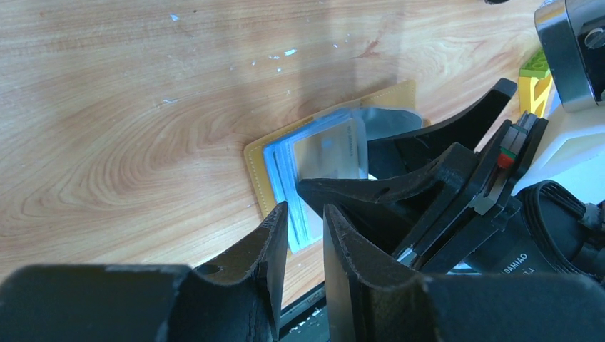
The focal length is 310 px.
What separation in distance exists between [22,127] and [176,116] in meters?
0.062

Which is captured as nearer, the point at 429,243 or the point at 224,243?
the point at 429,243

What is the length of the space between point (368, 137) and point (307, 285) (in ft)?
0.485

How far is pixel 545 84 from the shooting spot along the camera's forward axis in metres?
0.472

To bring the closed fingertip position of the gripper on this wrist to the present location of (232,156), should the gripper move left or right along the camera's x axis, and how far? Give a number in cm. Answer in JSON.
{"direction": "left", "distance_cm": 4.6}

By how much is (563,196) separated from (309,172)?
5.62 inches

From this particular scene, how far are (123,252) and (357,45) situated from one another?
0.668 ft

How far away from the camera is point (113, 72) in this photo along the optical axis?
0.139 m

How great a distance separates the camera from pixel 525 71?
0.424 m

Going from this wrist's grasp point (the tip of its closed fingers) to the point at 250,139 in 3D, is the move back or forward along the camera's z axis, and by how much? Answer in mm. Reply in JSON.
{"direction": "forward", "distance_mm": 46}

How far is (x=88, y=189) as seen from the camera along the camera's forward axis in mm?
149

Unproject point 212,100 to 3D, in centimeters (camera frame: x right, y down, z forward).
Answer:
(-5.4, -4.1, 17.2)

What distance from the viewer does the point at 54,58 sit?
0.125 meters

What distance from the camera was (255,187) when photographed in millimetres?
211

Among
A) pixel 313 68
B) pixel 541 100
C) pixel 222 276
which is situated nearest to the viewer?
pixel 222 276

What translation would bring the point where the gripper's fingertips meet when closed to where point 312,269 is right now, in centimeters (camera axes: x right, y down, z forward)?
(0.6, 7.1, 13.4)

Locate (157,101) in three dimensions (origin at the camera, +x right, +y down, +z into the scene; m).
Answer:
(-0.076, -0.037, 0.155)

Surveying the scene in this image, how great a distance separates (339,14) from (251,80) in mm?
80

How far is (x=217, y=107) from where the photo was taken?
0.176m

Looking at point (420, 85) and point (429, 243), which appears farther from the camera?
point (420, 85)

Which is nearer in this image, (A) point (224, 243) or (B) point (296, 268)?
(A) point (224, 243)

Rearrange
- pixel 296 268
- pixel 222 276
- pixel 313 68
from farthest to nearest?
pixel 296 268 → pixel 313 68 → pixel 222 276

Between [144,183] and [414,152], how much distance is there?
6.54 inches

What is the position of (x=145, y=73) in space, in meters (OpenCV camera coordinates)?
(-0.078, -0.049, 0.147)

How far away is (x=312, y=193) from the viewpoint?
20.4 centimetres

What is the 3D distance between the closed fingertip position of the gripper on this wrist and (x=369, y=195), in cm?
3.8

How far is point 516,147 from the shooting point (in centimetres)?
13.2
